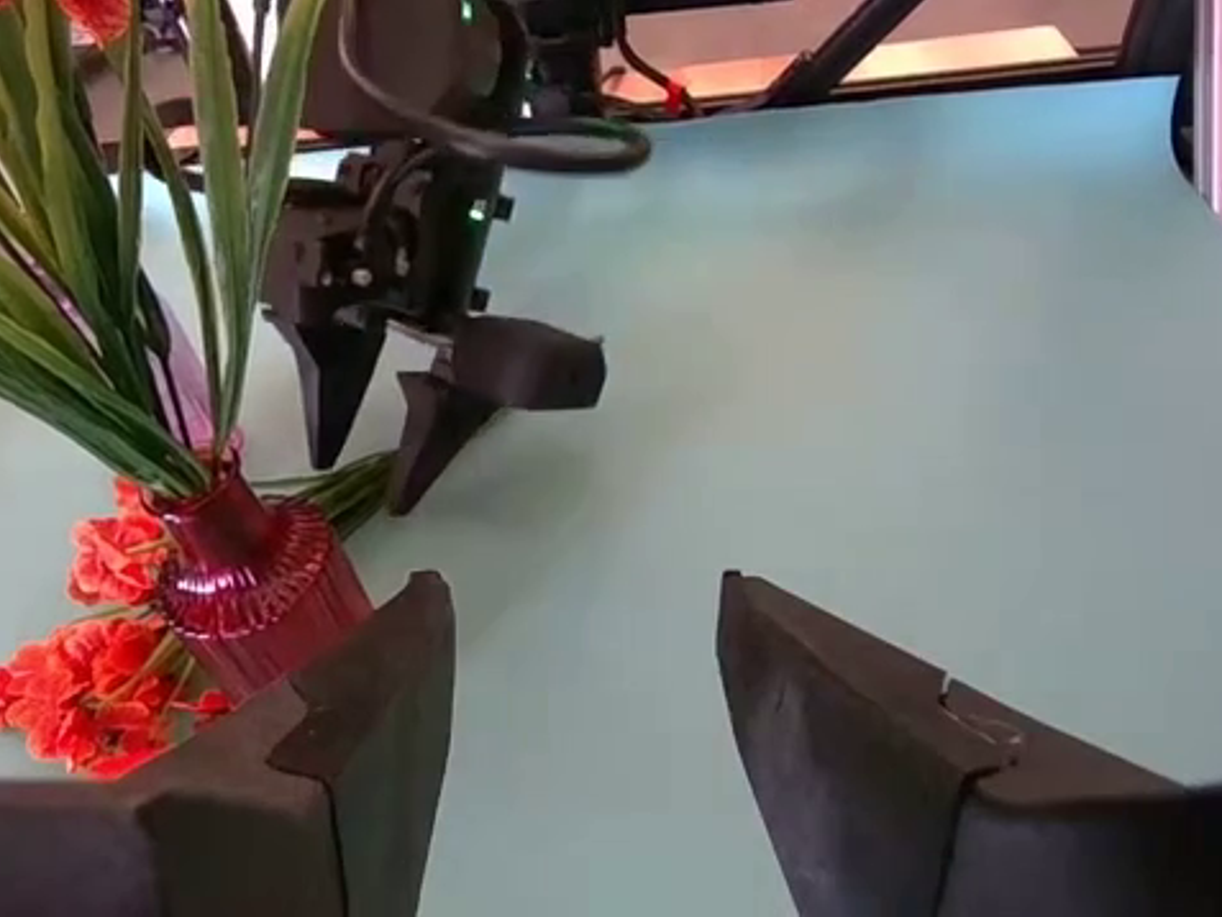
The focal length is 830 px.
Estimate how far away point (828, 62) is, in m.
0.530
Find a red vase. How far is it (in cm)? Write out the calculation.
Position in the image: (265, 600)
Opposite edges: (167, 618), (332, 530)
Size in the image = √((332 − 167)² + (618 − 530)²) = 187 px
True size ≈ 5.7 cm
Depth = focal length × true size / size in the image = 830 × 5.7 / 187 = 25.3 cm
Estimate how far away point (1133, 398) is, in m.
0.354
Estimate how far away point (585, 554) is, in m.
0.348
